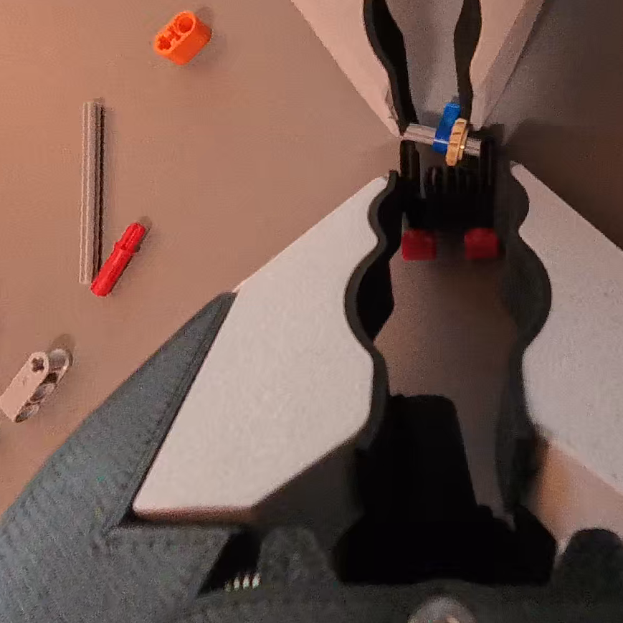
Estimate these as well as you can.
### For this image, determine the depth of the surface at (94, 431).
3.2 in

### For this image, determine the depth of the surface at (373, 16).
4.4 in

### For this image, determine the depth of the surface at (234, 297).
3.9 in

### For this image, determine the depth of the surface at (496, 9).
4.1 in

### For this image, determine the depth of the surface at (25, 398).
7.6 in

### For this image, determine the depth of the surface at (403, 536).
6.1 in

